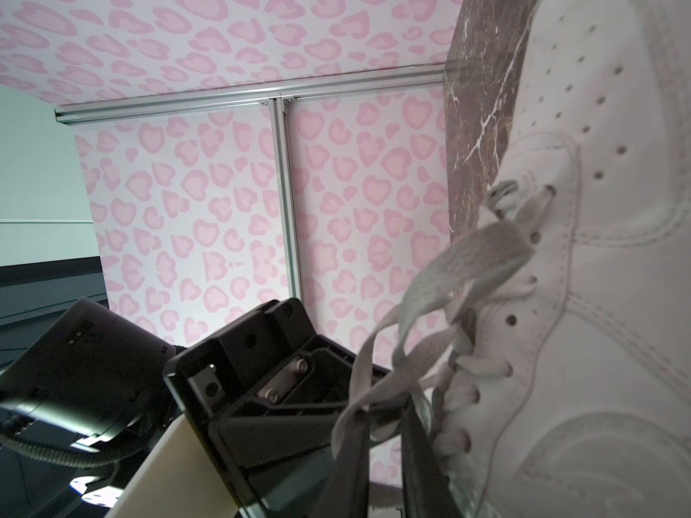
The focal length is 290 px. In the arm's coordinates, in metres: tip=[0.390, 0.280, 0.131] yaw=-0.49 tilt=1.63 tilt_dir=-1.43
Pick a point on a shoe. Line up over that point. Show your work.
Shoe: at (617, 402)
Going straight down, the gripper lands at: (451, 425)
Offset right in the picture ≈ -0.026 m (as if seen from straight overhead; perspective puts the point's pixel right of the landing spot)
Offset up in the picture ≈ -0.005 m (as if seen from straight overhead; perspective puts the point's pixel above the landing spot)
Picture right, in the arm's axes = (cos(yaw), sin(yaw)) = (cos(-0.49), sin(-0.49)) = (0.882, -0.471)
Picture up, in the arm's axes = (-sin(yaw), cos(yaw)) = (0.471, 0.882)
Move = offset right × picture right + offset up × picture up = -0.026 × (0.882, -0.471) + (-0.005) × (0.471, 0.882) = (-0.025, 0.008) m
Goal = tip + move = (0.390, 0.280) + (-0.025, 0.008) = (0.365, 0.288) m
Length of the move = √((-0.025)² + 0.008²) = 0.026 m
Lined up before moving (within 0.02 m)? 0.026 ≥ 0.02, so no
